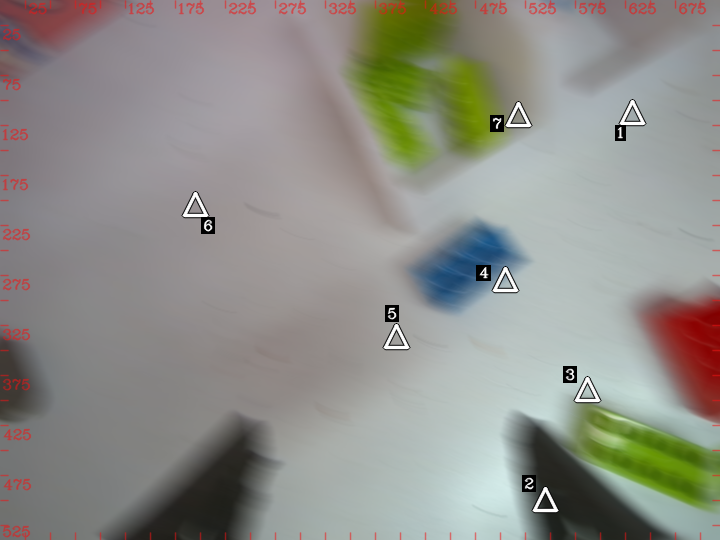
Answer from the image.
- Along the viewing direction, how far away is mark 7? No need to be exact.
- 202 millimeters
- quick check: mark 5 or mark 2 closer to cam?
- mark 2
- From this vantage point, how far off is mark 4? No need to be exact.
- 219 millimeters
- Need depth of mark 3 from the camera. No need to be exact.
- 194 millimeters
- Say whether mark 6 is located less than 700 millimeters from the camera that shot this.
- yes
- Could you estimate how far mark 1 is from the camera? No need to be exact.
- 219 millimeters
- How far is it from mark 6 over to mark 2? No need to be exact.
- 312 millimeters
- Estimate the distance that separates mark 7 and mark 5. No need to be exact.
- 174 millimeters
